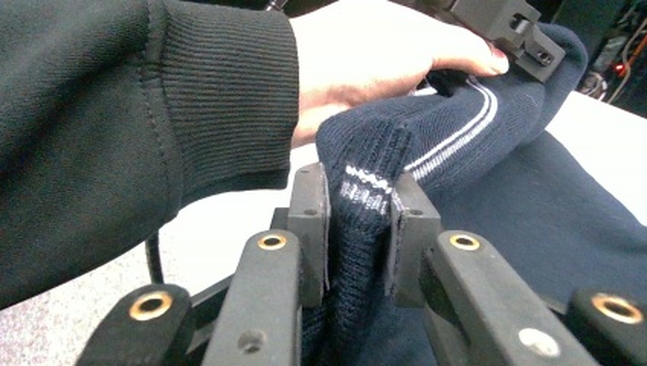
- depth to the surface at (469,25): 191mm
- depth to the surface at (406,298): 83mm
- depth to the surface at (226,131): 134mm
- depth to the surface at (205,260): 225mm
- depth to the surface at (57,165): 102mm
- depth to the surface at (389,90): 171mm
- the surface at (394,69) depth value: 165mm
